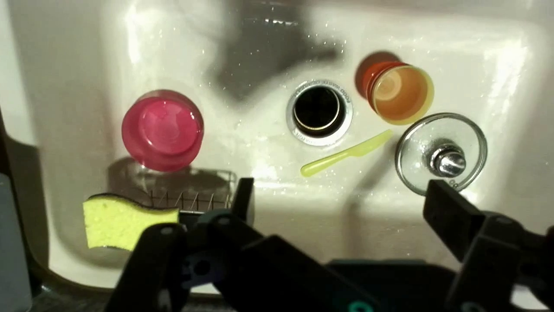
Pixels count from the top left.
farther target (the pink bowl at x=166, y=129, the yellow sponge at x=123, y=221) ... the pink bowl
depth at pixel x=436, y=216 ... 14.9 centimeters
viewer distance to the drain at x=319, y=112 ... 54.8 centimeters
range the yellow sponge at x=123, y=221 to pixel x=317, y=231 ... 30.4 centimeters
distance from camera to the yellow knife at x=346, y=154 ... 56.3 centimeters
